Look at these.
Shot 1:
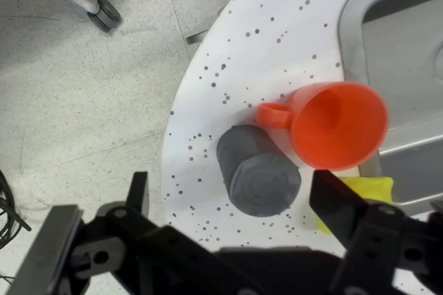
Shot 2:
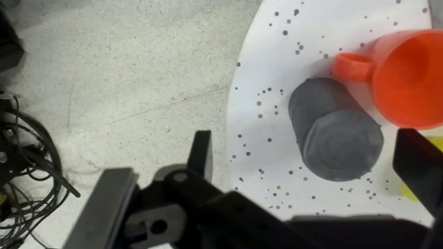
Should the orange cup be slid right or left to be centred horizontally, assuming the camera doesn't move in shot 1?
left
